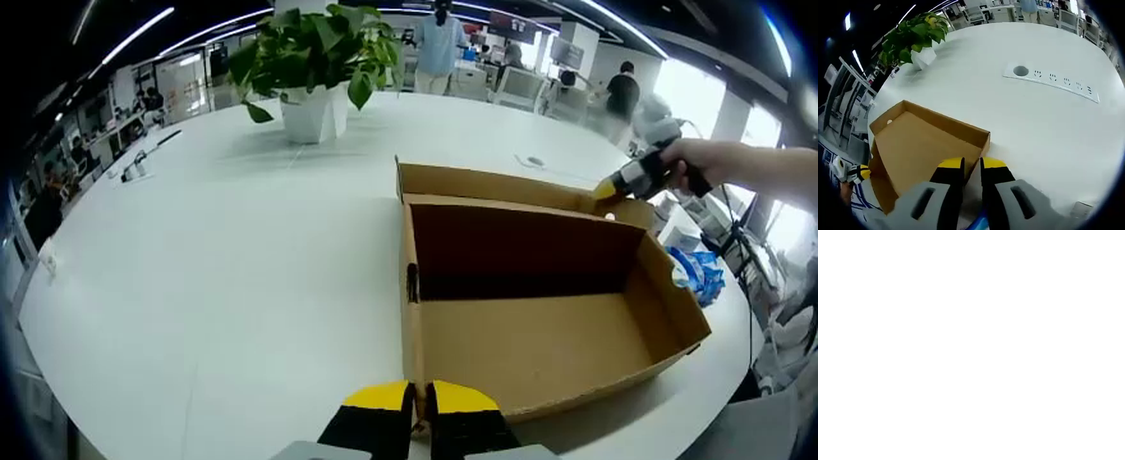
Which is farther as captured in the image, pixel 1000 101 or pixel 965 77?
pixel 965 77

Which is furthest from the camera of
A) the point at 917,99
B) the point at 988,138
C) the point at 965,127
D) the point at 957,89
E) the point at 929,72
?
the point at 929,72

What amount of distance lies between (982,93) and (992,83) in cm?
3.5

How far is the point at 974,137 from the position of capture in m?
0.157

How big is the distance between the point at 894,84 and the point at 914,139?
68.9 cm

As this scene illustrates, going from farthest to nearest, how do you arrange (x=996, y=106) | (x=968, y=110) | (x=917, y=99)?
(x=917, y=99)
(x=968, y=110)
(x=996, y=106)

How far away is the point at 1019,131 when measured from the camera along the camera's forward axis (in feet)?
0.531

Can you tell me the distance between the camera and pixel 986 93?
226mm

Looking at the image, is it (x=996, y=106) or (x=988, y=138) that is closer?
(x=988, y=138)

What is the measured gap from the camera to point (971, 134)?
0.156 metres

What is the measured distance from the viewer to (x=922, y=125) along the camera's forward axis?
0.739ft

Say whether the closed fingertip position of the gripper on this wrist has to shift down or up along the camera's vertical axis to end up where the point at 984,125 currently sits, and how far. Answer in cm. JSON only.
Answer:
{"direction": "up", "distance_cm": 3.1}

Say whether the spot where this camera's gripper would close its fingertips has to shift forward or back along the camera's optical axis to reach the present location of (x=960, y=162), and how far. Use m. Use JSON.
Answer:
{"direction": "back", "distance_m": 0.033}

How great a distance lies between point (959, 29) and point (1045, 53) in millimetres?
770

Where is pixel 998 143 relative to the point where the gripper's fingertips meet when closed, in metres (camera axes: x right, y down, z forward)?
(0.035, -0.002, 0.039)

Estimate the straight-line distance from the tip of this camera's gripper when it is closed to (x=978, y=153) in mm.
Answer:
32

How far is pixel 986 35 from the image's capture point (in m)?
0.396

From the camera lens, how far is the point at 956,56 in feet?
1.219

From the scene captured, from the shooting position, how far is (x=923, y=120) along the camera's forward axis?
0.781 ft

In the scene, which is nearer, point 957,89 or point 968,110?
point 968,110

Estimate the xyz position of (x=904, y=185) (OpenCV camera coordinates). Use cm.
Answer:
(-12.1, 12.9, 11.6)

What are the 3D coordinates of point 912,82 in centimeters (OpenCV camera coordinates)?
(-29.9, -15.3, 42.8)

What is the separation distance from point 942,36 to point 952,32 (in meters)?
0.552

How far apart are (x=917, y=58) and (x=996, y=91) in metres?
0.412

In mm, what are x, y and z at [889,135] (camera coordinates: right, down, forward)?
(-235, 64, 213)

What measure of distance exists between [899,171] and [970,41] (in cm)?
56.8

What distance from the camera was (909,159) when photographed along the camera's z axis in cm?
16.1
